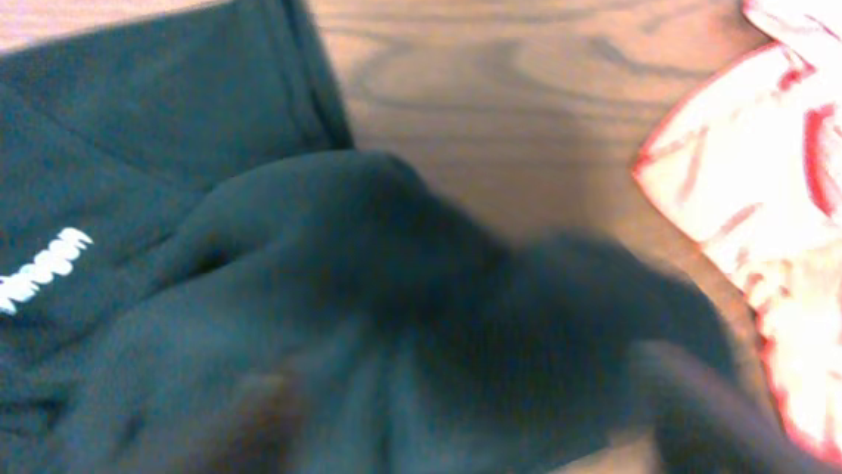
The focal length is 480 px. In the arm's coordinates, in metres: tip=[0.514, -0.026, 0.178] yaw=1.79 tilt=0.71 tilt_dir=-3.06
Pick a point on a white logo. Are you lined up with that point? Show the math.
White logo: pixel (53, 260)
Where the gripper would land if it went straight down: (430, 356)
Error right in the picture: about -0.206 m
Error up in the picture: about 0.049 m
Picture right, in the arm's axes = (cos(yaw), sin(yaw)) = (cos(1.79), sin(1.79)) = (-0.217, 0.976)
Picture up, in the arm's axes = (-sin(yaw), cos(yaw)) = (-0.976, -0.217)
Move = error right * picture right + error up * picture up = -0.206 * (-0.217, 0.976) + 0.049 * (-0.976, -0.217) = (-0.003, -0.212) m
Target = tip + move = (0.514, -0.026) + (-0.003, -0.212) = (0.511, -0.238) m
Length of the move = sqrt((-0.003)^2 + (-0.212)^2) = 0.212 m
Lined up (within 0.02 m)? 0.212 >= 0.02, so no
